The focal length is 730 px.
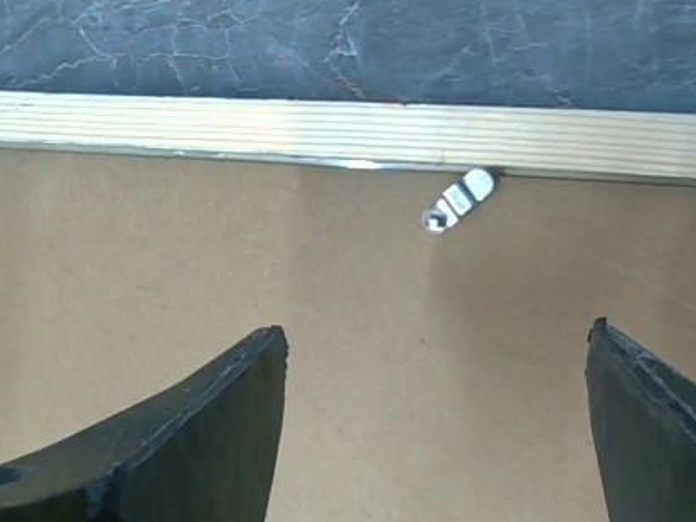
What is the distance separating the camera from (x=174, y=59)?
0.230 m

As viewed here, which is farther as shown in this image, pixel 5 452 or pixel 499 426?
pixel 5 452

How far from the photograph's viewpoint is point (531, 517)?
0.661ft

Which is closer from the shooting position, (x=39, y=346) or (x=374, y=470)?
(x=374, y=470)

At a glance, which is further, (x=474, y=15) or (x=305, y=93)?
(x=305, y=93)

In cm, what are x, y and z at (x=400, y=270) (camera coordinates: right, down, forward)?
(1.5, 0.3, 20.4)

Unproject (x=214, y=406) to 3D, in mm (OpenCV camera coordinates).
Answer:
(-18, 20, 104)

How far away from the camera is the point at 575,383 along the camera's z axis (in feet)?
0.637

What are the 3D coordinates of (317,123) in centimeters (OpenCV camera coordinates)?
(-0.7, -3.7, 20.1)

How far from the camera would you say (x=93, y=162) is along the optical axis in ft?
0.765

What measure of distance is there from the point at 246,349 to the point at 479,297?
0.087 meters

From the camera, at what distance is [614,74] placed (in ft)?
0.602

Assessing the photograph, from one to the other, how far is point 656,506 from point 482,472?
0.111 metres

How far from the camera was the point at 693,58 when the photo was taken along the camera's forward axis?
176 mm

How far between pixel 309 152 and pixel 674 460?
13.9 centimetres

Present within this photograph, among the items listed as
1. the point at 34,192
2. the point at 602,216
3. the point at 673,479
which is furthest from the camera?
the point at 34,192

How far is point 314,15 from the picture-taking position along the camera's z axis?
212 mm

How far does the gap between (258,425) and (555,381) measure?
99 mm

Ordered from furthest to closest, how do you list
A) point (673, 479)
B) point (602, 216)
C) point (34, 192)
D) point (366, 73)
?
point (34, 192), point (366, 73), point (602, 216), point (673, 479)

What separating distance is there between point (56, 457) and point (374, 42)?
0.151 metres

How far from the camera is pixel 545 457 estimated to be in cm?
19.8

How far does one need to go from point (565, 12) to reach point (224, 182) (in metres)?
0.107

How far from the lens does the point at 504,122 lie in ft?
0.615
